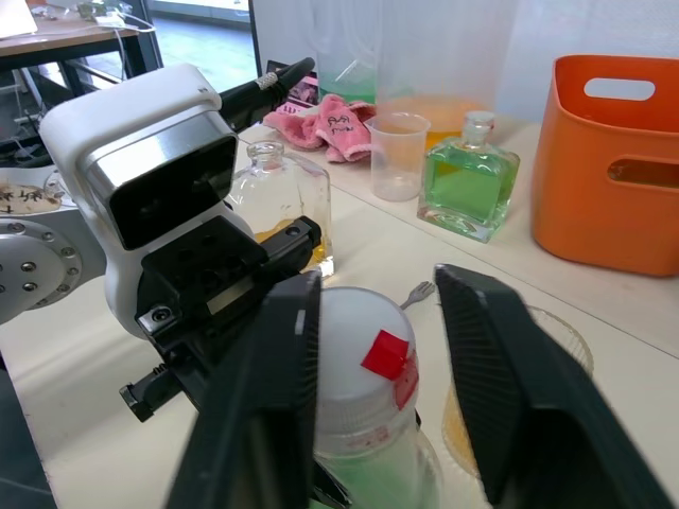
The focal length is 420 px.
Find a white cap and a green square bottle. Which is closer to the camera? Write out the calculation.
White cap: at (362, 403), depth ≈ 9.7 cm
Green square bottle: at (470, 174), depth ≈ 42.7 cm
Compare the depths: 9.7 < 42.7
Closer: white cap
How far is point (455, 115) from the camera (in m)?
0.542
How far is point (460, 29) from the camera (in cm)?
48.0
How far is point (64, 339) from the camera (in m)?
0.344
